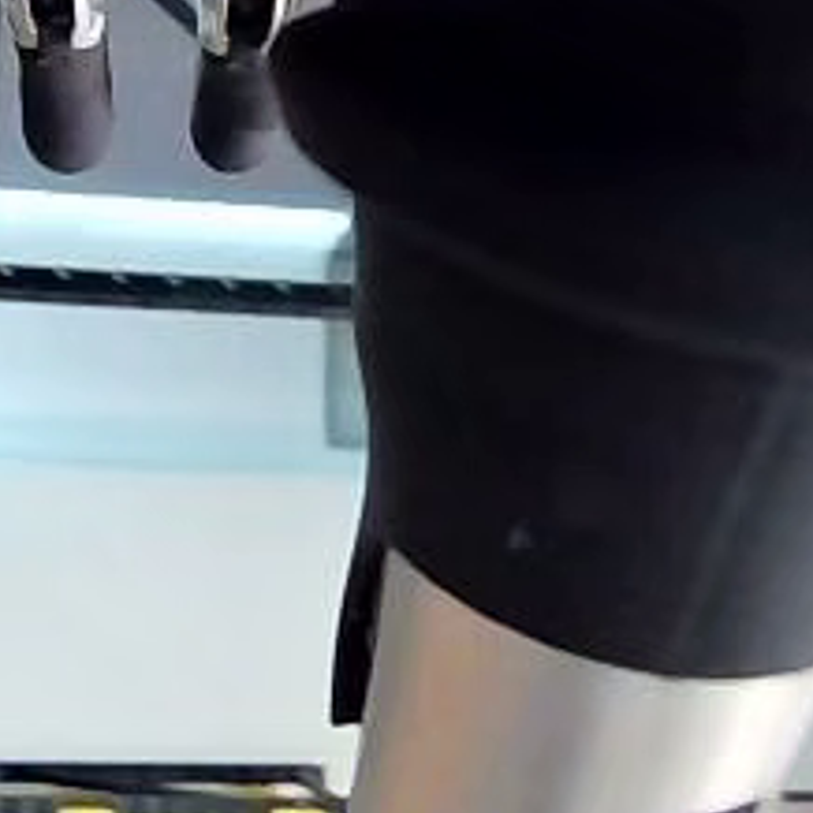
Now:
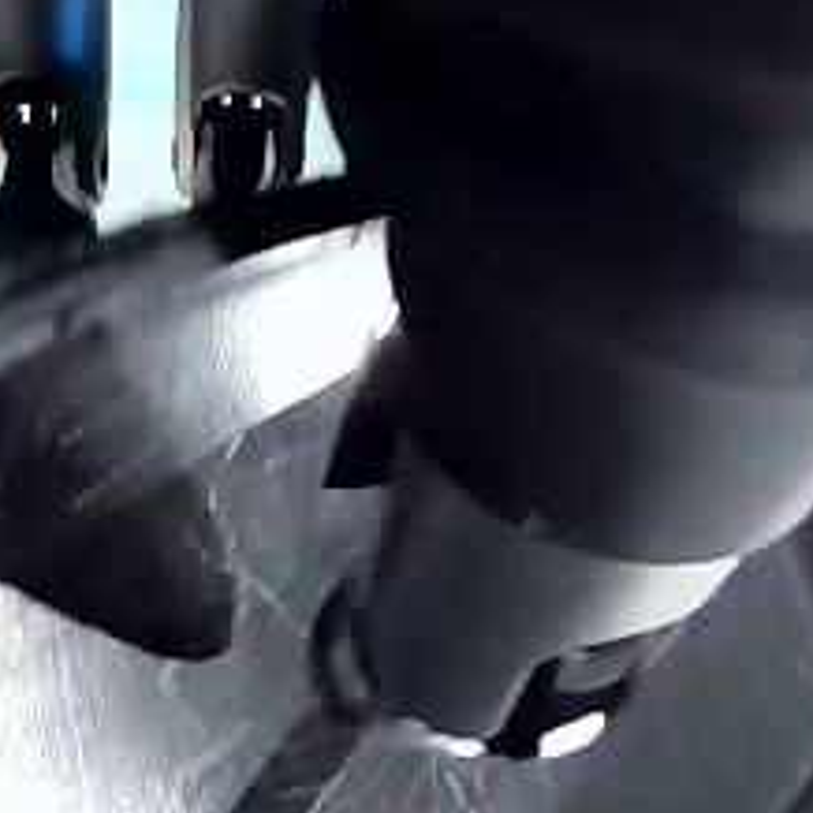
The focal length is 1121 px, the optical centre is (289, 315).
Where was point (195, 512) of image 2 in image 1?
out of view
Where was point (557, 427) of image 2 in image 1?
on the gripper
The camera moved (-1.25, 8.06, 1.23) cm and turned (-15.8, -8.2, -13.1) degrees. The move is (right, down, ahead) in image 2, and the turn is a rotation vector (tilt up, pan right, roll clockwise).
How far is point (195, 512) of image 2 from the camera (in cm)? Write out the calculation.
In image 1: out of view, so can't triangulate
Depth by eye ~ 12.2 cm
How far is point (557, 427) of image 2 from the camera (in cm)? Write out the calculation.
In image 1: it moves with the camera, so can't triangulate
Depth by eye ~ 8.1 cm
